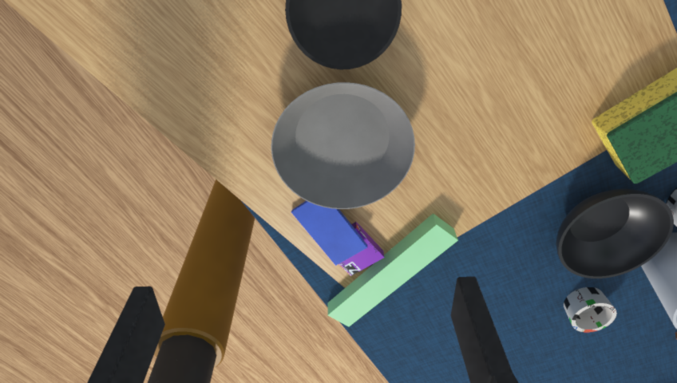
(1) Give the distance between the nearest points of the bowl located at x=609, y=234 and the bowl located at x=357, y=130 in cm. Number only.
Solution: 17
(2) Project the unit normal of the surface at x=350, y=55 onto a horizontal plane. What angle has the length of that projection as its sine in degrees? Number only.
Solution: 42
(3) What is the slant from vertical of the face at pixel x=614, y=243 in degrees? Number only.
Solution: 51
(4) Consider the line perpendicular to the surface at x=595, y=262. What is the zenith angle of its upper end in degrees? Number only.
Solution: 55
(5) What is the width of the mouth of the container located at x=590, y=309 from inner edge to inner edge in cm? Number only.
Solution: 4
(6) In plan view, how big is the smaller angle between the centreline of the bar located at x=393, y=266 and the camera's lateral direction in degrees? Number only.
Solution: 50
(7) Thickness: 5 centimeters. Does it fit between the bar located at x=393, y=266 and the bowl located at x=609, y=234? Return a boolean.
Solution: True
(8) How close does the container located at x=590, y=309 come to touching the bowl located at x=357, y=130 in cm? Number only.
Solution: 29
